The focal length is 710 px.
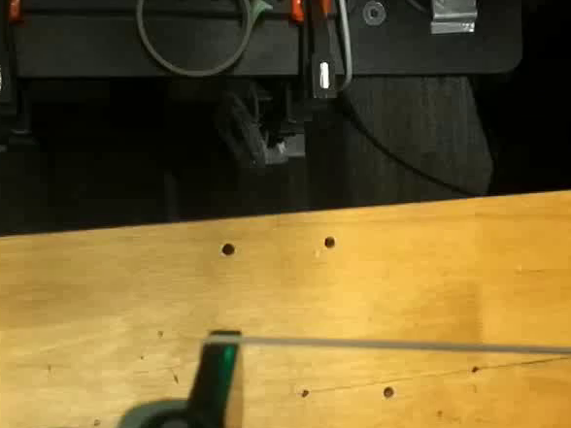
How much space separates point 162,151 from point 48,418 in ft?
3.14

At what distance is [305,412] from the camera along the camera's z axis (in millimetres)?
557

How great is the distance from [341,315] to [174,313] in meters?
0.13

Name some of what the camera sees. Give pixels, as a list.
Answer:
- rubber band (431,346)

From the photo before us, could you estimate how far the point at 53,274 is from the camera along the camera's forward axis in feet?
1.72

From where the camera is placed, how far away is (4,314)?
515 millimetres

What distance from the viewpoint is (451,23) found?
601 mm

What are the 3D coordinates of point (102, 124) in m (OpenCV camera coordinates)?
(-0.357, -0.173, 1.412)

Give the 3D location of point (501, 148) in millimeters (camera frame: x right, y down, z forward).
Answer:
(460, -138, 1519)

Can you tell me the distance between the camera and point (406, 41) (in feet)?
1.95

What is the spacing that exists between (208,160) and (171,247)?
926 millimetres

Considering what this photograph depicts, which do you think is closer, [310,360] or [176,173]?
[310,360]

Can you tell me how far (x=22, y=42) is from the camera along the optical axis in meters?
0.54

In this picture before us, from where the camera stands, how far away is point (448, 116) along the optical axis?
1.59 meters

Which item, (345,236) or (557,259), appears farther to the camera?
(557,259)

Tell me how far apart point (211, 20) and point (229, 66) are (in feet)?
0.12

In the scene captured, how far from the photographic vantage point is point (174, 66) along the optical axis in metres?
0.55
